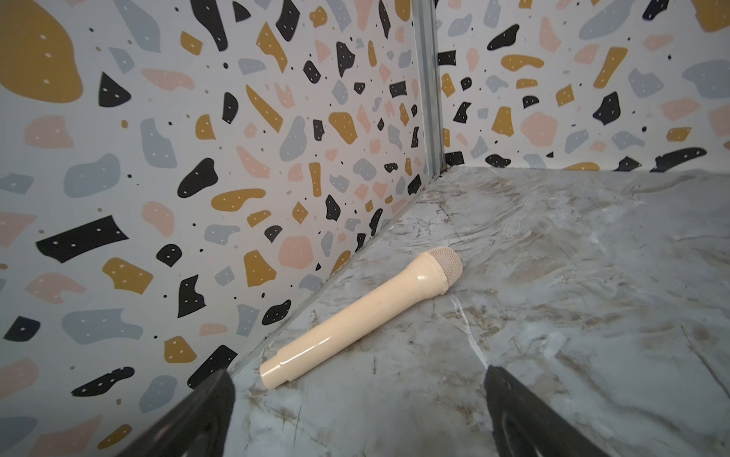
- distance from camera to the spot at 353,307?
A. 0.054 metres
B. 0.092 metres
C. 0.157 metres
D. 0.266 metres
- D. 0.266 metres
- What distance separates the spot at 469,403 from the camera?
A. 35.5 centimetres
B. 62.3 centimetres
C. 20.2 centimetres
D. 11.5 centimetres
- C. 20.2 centimetres
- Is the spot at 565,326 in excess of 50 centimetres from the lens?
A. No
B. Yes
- A. No
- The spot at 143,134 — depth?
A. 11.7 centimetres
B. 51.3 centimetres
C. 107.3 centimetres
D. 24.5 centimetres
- D. 24.5 centimetres
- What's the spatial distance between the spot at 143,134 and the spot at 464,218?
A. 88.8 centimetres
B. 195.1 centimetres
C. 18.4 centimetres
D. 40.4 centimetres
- D. 40.4 centimetres
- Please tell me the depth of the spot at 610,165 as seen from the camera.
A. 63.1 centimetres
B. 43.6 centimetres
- B. 43.6 centimetres
